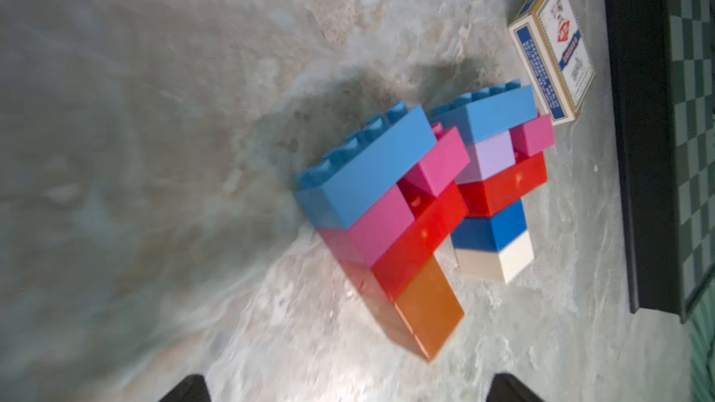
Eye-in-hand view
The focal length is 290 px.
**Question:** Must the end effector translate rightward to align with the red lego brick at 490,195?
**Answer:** yes

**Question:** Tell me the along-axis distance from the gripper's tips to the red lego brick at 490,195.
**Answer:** approximately 0.090 meters

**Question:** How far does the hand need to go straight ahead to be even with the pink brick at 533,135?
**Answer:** approximately 0.124 meters

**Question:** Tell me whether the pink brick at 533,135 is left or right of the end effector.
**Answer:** right

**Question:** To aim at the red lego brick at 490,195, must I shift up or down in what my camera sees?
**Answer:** up

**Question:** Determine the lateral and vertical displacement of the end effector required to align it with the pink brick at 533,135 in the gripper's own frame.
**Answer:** right: 0.118 meters; up: 0.053 meters

